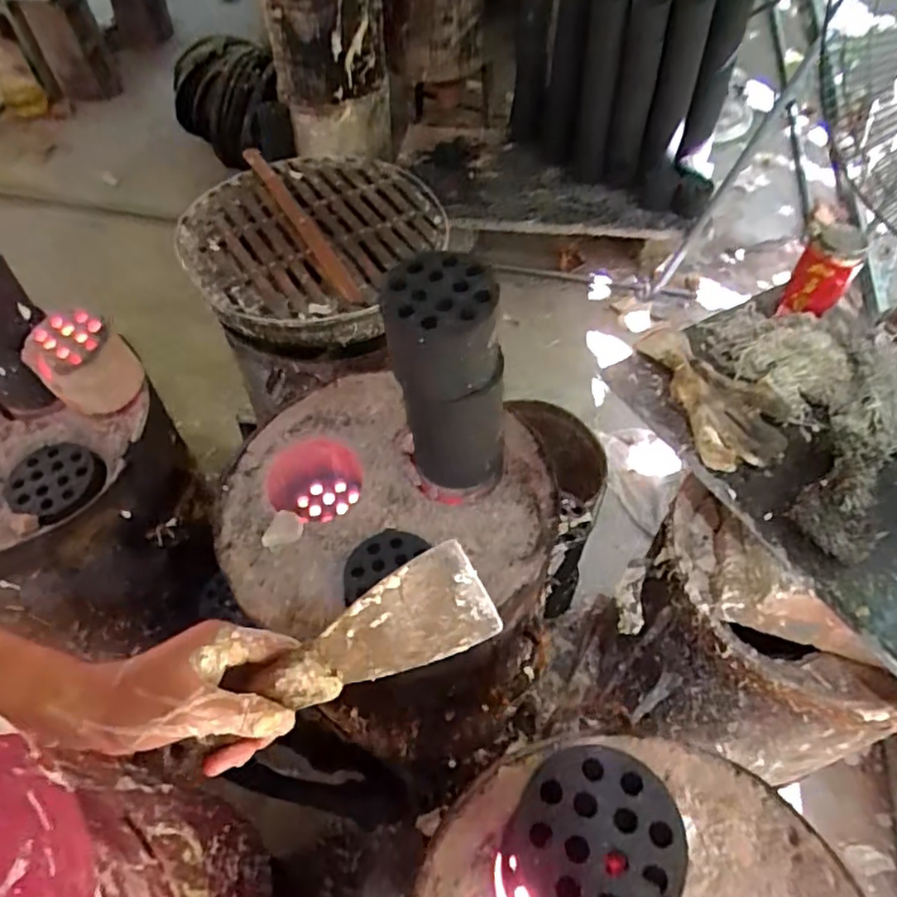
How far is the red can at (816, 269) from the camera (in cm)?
78.9
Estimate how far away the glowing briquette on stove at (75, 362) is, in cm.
78.0
